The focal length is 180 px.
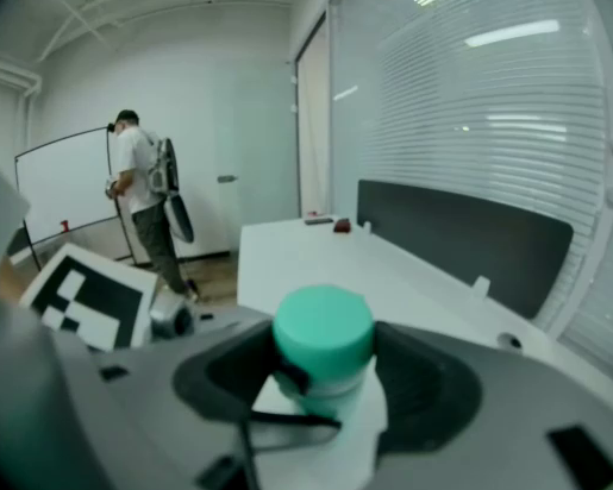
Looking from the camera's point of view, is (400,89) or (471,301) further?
(400,89)

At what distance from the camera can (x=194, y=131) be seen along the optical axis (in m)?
1.664

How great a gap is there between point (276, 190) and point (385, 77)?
1.715m

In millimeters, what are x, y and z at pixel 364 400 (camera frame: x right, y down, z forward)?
(82, 233, 213)

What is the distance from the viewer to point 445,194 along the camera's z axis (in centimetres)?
42.4

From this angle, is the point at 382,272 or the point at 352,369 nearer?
the point at 352,369

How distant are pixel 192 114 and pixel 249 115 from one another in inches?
26.51

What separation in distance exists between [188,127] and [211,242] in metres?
1.386

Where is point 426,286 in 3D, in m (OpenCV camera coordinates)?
(0.337, 0.120, 0.439)

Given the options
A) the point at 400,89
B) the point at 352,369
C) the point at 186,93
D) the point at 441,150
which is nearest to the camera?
the point at 352,369

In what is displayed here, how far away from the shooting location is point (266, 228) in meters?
0.984

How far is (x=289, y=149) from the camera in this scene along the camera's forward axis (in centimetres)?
197.9

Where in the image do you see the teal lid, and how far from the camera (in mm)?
(323, 326), 84 mm

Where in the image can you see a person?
(144,203)

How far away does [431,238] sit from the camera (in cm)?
50.4

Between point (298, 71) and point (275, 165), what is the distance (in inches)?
48.57

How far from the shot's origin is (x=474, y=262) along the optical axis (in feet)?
1.220

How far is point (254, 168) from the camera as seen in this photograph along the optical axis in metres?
1.955

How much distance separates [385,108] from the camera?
0.601 metres

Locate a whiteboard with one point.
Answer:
(62, 181)
